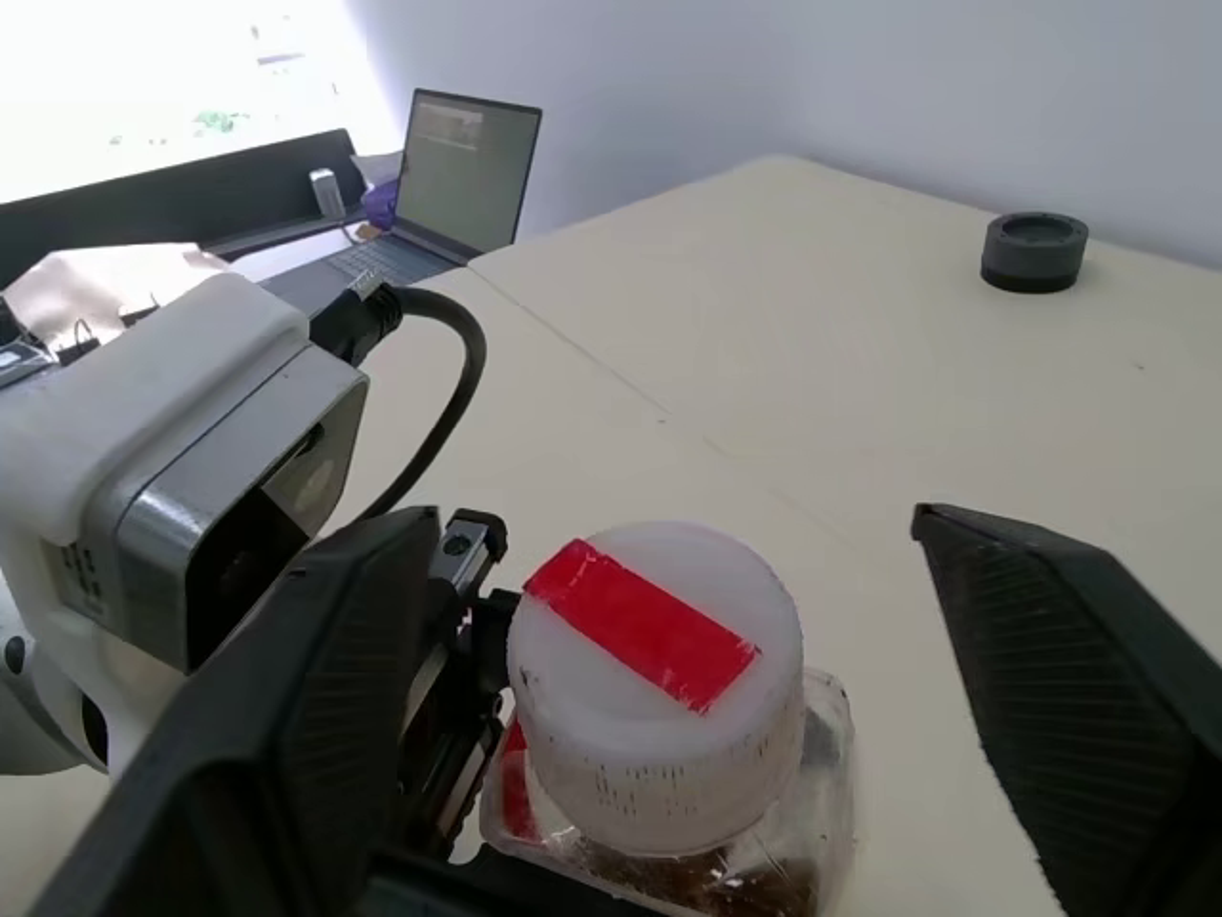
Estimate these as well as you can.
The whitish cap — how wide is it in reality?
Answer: 3.8 cm
